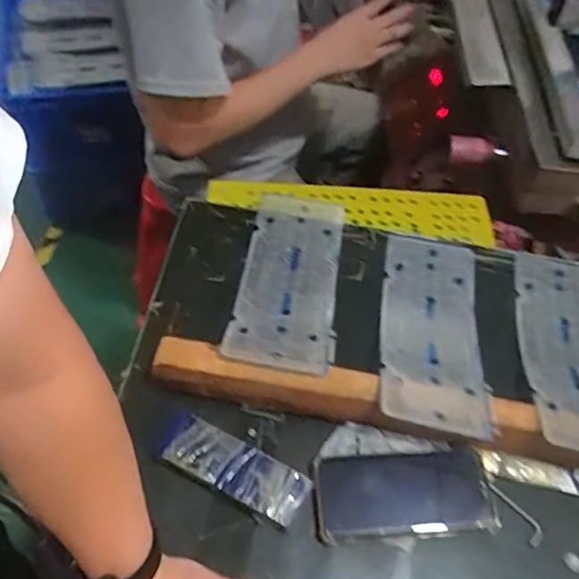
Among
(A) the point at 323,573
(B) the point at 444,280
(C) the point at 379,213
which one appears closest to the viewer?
(A) the point at 323,573

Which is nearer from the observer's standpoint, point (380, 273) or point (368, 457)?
point (368, 457)

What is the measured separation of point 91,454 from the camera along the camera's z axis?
13.27 inches

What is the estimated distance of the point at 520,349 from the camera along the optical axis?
620 mm

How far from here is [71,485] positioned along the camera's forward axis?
1.134 ft

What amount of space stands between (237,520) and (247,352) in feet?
0.51

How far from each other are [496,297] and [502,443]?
183mm

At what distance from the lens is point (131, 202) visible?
1532 mm

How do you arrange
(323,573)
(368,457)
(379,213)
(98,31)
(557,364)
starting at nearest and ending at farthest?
(323,573), (368,457), (557,364), (379,213), (98,31)

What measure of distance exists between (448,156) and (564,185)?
0.699 ft

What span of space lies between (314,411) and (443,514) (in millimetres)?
147

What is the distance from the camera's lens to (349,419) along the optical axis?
550mm

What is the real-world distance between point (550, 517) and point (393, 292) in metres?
0.27

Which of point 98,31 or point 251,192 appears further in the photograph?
point 98,31

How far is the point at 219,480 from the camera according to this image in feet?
1.64

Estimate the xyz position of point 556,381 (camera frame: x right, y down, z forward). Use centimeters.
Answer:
(27.9, 9.6, 59.4)

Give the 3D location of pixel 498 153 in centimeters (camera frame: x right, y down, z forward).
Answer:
(29.8, -19.5, 81.2)

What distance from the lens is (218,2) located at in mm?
723

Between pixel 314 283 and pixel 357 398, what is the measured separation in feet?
0.51

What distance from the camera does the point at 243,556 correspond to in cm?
49.0

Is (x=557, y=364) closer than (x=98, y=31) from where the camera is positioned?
Yes

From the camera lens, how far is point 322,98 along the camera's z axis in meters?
1.29

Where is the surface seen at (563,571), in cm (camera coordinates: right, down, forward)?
(23.9, 24.6, 49.5)
